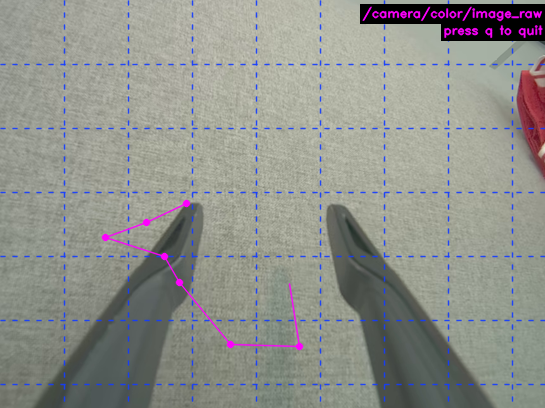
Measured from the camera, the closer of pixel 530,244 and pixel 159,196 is pixel 159,196.
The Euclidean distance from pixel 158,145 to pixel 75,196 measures 3.8cm.
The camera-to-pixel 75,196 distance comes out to 10.5cm.
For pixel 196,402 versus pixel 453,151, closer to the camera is pixel 196,402.
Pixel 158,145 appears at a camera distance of 12.6cm.
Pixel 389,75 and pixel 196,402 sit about 24.6cm from each other.
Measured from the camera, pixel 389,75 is 24.0cm away.
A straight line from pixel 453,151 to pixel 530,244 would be 8.2cm long.
